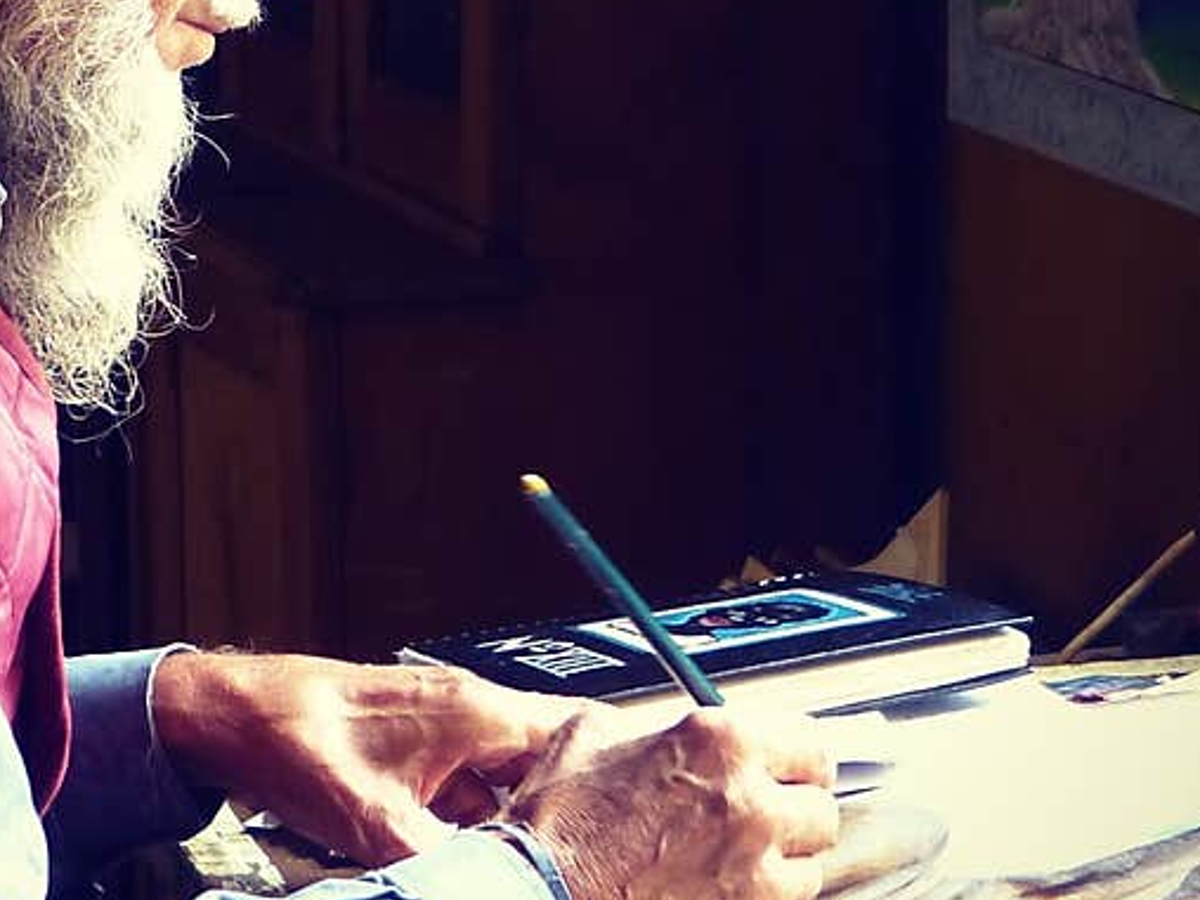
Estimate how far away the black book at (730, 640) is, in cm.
152.1
